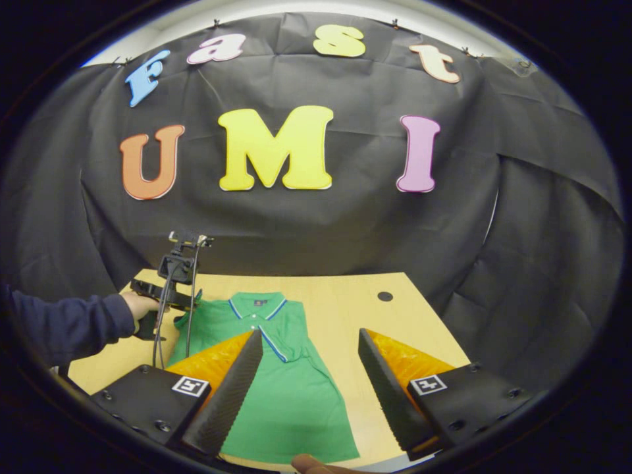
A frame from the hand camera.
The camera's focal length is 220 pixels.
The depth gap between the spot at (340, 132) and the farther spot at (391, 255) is 181 mm.
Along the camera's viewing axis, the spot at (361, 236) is 726 mm out.
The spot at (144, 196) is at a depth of 583 mm.
